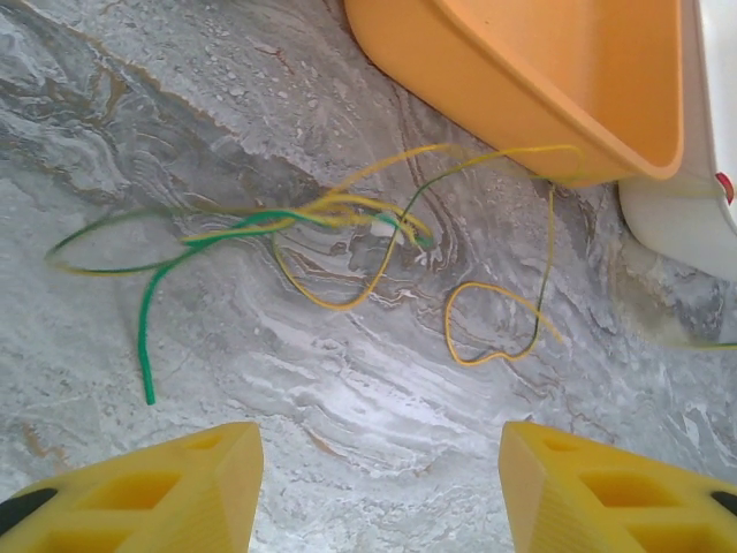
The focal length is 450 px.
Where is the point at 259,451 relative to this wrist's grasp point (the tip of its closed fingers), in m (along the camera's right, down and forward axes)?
(-0.025, 0.001, 0.001)

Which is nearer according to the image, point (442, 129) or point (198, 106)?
point (198, 106)

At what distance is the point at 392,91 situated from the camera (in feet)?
0.835

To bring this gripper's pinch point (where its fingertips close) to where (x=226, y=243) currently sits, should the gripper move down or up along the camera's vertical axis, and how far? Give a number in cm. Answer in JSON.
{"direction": "up", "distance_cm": 4.9}

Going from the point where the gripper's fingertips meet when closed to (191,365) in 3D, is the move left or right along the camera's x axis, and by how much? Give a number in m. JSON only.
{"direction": "left", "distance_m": 0.072}

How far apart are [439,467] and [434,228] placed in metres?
0.129

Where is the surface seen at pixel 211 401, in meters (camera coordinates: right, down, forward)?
(-0.064, 0.049, 0.176)

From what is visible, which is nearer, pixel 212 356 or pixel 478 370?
pixel 212 356

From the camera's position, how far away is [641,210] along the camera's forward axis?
36.0cm

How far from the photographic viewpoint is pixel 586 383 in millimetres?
321

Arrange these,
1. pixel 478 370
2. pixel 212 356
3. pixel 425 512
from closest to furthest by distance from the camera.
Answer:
pixel 212 356
pixel 425 512
pixel 478 370

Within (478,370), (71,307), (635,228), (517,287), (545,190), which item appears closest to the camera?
(71,307)

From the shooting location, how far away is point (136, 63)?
0.179 m

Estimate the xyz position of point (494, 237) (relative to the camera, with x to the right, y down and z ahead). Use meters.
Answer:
(0.076, -0.025, 0.286)

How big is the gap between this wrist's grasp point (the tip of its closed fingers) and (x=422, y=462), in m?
0.151

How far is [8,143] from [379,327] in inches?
6.42

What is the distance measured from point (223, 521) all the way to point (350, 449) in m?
0.141

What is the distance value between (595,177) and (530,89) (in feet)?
0.347

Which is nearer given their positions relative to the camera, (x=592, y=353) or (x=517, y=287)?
(x=517, y=287)

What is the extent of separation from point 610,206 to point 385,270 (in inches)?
9.67

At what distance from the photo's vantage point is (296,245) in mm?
207

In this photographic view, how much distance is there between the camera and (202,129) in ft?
0.623

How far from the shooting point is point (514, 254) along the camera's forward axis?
29.5 centimetres

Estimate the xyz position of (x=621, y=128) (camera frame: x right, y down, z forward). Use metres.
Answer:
(0.181, -0.109, 0.328)

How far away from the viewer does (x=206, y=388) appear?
0.176 meters

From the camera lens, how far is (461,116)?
0.260 metres

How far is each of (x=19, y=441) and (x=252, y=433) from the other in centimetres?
10.6
